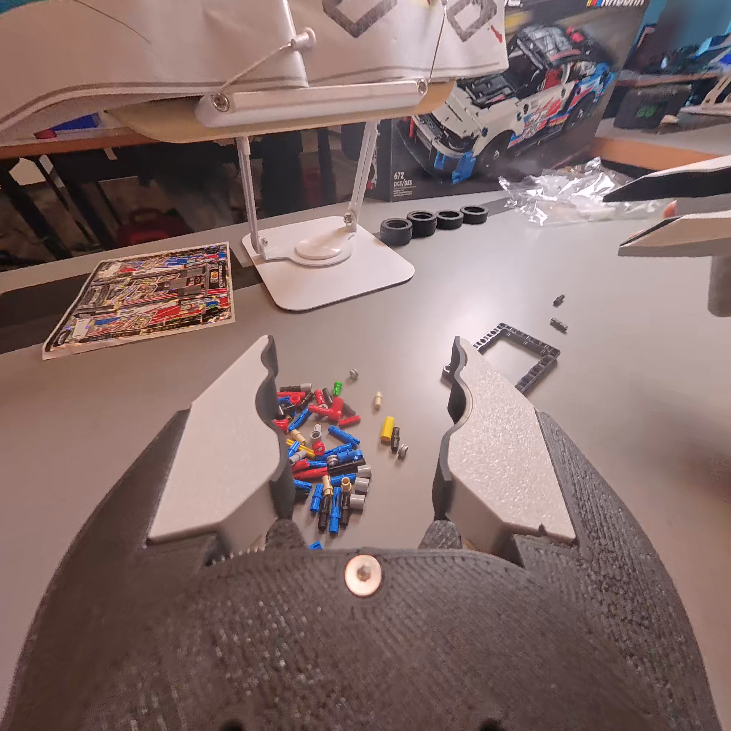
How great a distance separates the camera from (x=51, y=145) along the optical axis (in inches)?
40.96

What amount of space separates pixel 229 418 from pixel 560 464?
3.41 inches

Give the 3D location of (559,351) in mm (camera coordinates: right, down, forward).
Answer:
(161, -12, 254)

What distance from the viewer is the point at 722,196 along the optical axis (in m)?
0.18

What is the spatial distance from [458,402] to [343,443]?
0.394ft

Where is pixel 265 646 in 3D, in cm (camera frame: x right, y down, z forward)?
(-1.4, 3.9, 4.3)

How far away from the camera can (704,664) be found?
0.422ft

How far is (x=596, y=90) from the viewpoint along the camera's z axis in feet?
1.62

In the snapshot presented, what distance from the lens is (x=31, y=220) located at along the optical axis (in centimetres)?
134.6

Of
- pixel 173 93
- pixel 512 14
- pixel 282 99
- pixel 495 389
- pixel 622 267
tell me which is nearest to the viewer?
pixel 495 389

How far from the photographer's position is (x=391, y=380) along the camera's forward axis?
245mm

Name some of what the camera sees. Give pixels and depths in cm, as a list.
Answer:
- grey tabletop [514,276]: 35.4 cm

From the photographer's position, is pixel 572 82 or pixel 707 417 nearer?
pixel 707 417

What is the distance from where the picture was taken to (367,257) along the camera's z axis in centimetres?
38.8

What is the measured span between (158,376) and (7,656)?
168 mm

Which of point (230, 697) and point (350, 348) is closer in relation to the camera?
point (230, 697)

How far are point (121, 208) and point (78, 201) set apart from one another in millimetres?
346

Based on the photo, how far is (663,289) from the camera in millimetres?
329
